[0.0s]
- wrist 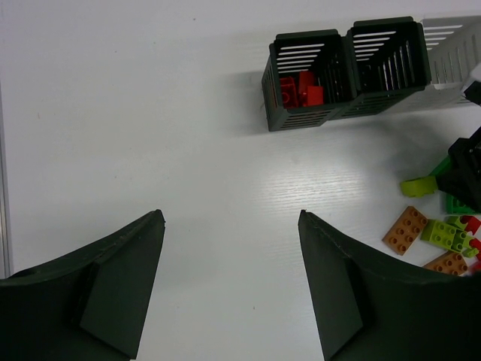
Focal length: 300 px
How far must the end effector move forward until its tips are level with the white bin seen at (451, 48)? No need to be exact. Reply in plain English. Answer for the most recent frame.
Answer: Roughly 290 mm.
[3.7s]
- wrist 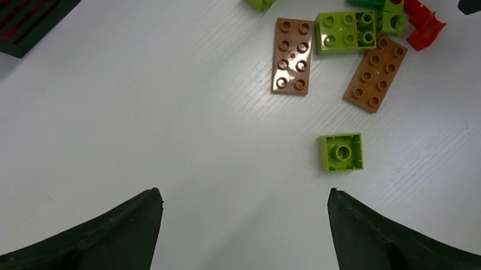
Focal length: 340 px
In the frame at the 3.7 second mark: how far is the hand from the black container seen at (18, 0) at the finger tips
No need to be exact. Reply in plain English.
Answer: Something like 225 mm.
